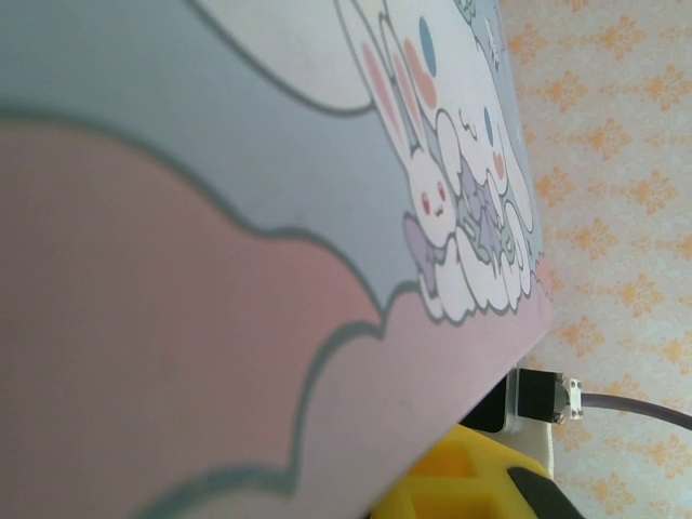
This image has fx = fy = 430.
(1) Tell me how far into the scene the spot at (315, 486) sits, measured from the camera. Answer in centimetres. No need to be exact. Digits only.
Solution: 4
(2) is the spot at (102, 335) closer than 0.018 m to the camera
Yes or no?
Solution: No
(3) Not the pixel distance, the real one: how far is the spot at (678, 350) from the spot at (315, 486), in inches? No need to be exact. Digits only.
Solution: 28
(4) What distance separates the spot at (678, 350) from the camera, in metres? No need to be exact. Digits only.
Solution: 0.57
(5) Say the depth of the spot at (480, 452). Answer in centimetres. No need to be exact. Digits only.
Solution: 7
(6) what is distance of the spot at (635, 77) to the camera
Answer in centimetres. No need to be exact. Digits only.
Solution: 59
